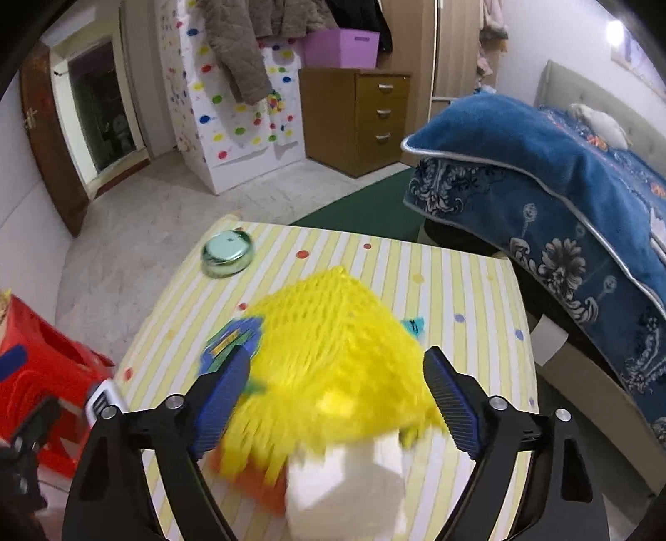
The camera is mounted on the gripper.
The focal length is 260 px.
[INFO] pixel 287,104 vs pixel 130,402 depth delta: 982 mm
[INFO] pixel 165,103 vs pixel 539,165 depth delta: 1463 mm
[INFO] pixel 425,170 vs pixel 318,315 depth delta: 279 mm
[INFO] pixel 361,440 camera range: 145 mm
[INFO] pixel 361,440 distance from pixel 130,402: 236 mm
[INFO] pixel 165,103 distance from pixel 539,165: 3028 mm
